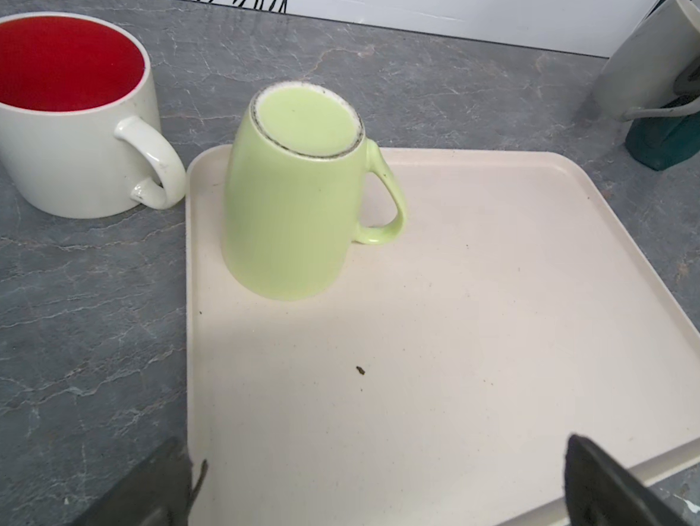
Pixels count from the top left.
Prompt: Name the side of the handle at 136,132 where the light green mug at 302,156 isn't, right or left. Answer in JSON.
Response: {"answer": "left"}

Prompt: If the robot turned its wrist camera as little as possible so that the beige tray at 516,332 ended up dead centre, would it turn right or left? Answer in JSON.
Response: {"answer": "right"}

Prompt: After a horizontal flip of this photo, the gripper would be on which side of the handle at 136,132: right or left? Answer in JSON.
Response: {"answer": "left"}

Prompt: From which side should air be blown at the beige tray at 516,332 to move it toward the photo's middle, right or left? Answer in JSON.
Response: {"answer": "right"}

